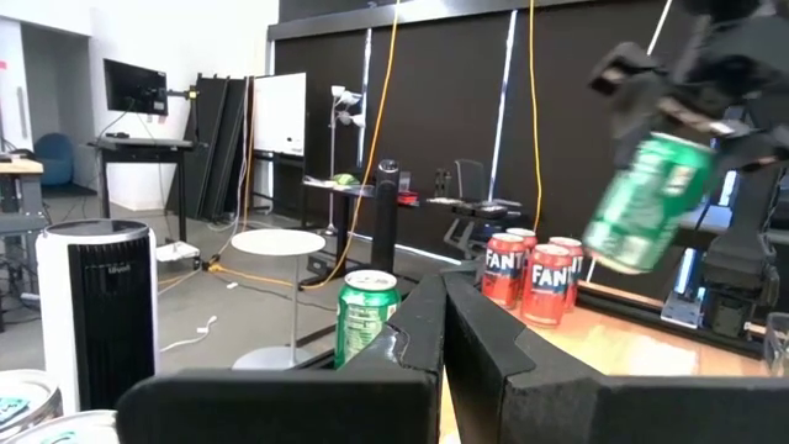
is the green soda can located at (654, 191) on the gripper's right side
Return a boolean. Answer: true
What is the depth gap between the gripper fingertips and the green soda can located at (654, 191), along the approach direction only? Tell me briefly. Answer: Approximately 7.4 inches.
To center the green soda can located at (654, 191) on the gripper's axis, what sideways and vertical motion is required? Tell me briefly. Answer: Go 7.0 inches to the right and 0.8 inches down.
